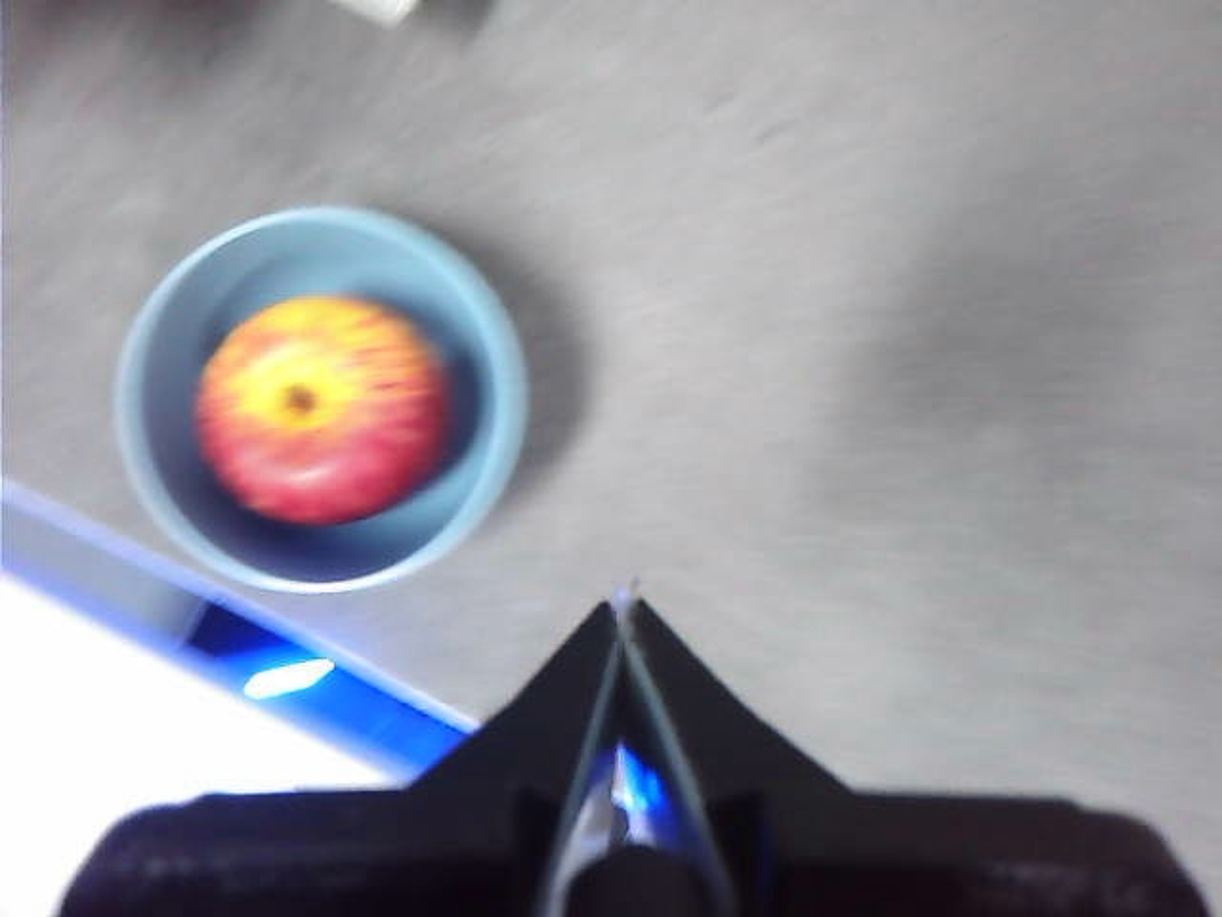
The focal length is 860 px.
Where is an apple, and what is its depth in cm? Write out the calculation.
Pixel: (319, 400)
Edges: (195, 410), (447, 410)
Span in the image = 447 − 195 = 252 px
Real span ≈ 7.5 cm
Depth = focal length × real span ÷ span in the image = 860 × 7.5 ÷ 252 = 25.6 cm
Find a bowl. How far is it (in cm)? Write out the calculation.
Pixel: (312, 249)
Edges: (321, 207), (321, 591)
Span in the image = 591 − 207 = 384 px
Real span ≈ 12.3 cm
Depth = focal length × real span ÷ span in the image = 860 × 12.3 ÷ 384 = 27.5 cm
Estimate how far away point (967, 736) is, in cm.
31.9
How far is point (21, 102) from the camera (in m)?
0.332
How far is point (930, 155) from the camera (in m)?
0.334
